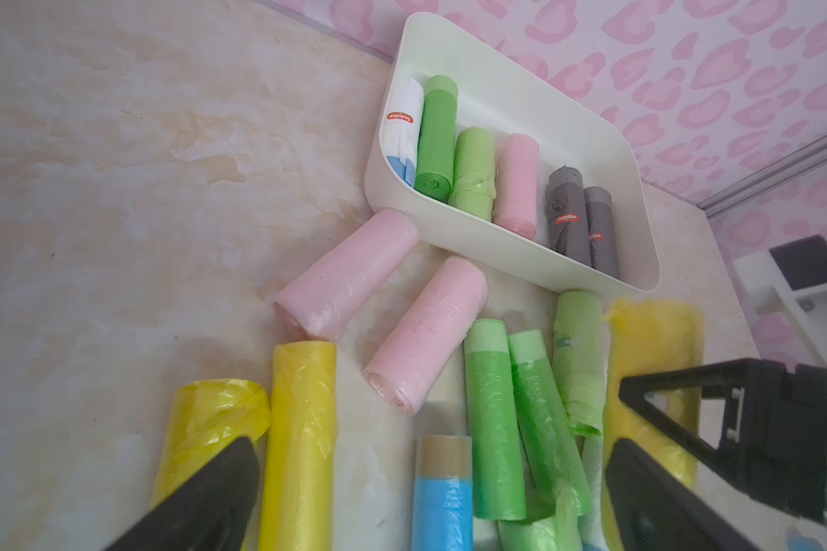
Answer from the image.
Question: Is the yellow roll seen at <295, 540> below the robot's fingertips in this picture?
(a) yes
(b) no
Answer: (a)

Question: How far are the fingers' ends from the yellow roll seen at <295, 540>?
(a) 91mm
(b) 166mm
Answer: (b)

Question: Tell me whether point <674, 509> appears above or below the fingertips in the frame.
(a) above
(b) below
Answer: (b)

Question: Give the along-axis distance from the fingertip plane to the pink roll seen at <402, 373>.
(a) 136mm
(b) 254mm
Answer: (a)

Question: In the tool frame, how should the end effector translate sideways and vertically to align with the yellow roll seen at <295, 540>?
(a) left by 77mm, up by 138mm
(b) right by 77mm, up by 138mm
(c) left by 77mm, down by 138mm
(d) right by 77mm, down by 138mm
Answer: (c)

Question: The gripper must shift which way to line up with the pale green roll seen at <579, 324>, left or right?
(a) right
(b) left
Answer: (a)

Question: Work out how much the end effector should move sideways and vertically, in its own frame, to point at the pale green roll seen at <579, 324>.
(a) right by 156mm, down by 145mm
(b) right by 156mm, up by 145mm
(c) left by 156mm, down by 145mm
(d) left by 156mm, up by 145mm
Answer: (a)

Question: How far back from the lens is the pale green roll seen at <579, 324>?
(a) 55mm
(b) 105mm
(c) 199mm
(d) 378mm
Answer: (d)

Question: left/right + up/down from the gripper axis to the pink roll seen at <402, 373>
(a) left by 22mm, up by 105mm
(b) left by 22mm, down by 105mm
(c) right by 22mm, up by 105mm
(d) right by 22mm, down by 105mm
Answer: (b)

